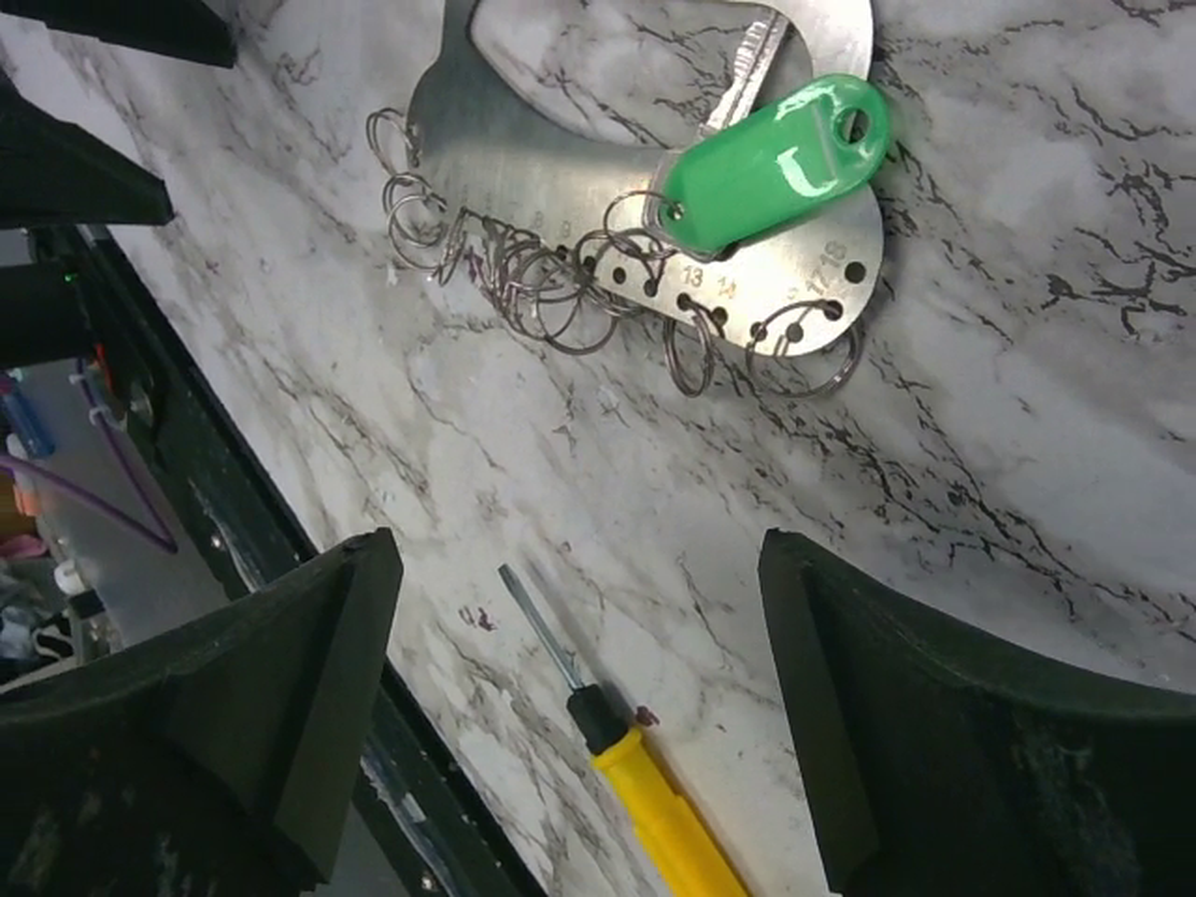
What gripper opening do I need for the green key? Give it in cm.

Somewhere near 2.2 centimeters.

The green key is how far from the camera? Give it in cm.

13.8 centimeters from the camera.

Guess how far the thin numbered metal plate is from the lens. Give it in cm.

Around 20.0 centimeters.

